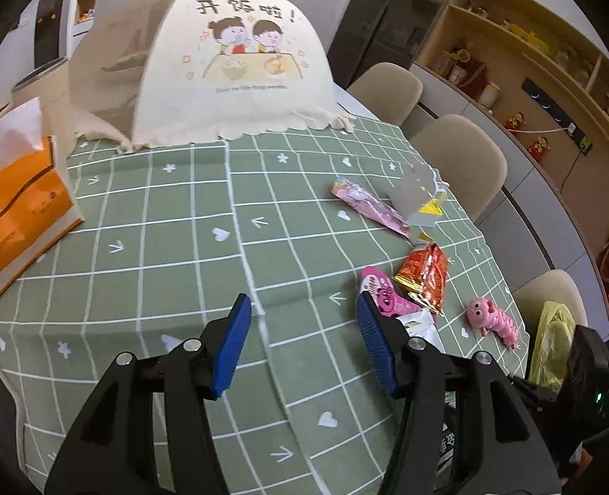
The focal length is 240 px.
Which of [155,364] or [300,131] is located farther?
[300,131]

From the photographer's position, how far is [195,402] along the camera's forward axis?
0.165ft

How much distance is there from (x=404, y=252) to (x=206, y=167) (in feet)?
0.82

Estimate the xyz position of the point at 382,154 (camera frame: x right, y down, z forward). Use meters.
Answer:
(0.144, -0.169, 0.400)

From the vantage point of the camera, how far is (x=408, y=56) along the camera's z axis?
0.93 metres

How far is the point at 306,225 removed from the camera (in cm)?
24.5

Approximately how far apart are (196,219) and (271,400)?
0.17 metres

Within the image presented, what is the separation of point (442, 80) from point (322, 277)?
125.7 centimetres

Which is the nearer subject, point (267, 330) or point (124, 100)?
point (267, 330)

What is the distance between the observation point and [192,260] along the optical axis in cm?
18.3

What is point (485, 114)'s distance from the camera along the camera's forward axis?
71.1 centimetres

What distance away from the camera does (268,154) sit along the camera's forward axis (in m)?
0.29

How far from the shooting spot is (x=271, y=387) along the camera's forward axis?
0.15 meters

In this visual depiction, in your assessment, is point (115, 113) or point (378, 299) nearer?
point (378, 299)

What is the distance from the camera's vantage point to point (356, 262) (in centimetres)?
23.9

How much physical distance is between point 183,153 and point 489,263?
50.2cm

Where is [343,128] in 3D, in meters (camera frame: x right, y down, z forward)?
(0.074, -0.222, 0.408)

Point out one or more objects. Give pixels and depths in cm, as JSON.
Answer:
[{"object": "worktop", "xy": [167, 234], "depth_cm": 18.8}]
